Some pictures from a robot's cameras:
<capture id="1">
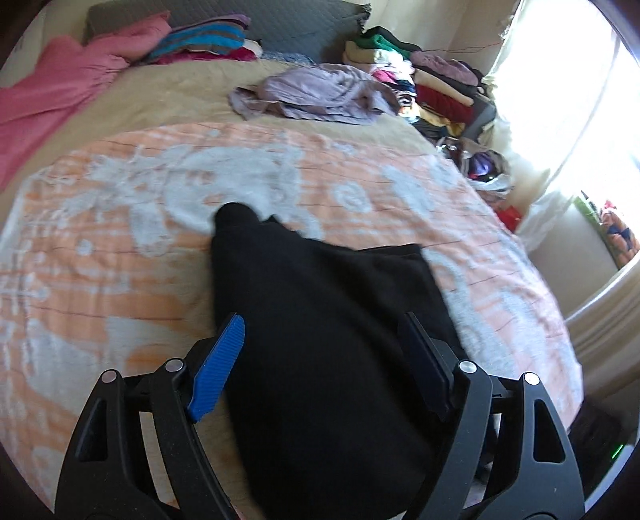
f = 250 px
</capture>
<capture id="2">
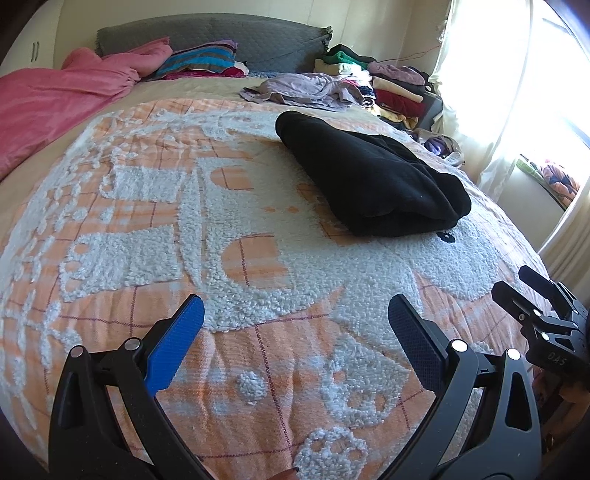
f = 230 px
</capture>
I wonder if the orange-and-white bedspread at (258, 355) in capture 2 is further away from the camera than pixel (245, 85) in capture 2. Nope.
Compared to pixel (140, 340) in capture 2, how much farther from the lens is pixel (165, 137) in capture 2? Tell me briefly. 24.0 cm farther.
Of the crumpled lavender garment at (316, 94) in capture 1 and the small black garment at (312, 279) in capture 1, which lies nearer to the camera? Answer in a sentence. The small black garment is nearer.
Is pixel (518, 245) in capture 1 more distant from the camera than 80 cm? Nope.
